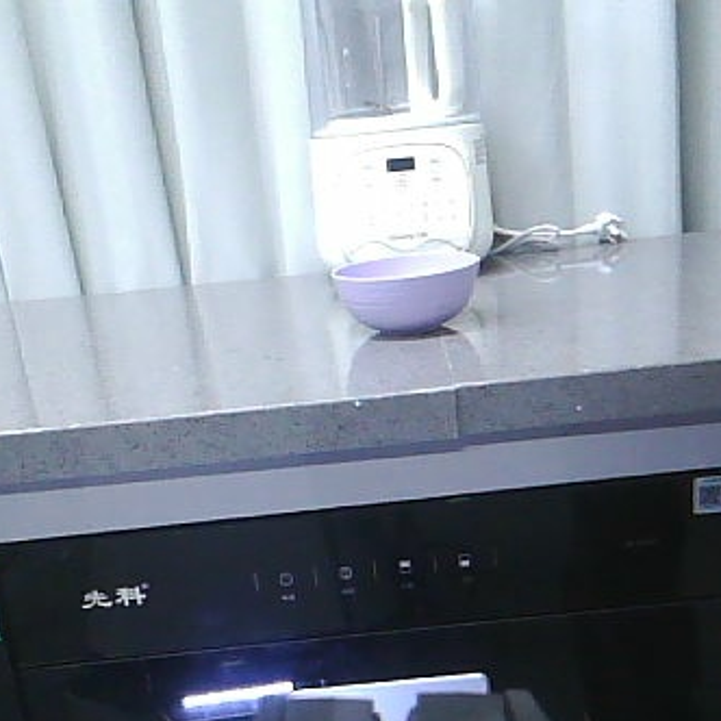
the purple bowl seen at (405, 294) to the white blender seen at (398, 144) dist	12.4 inches
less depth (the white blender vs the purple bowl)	The purple bowl
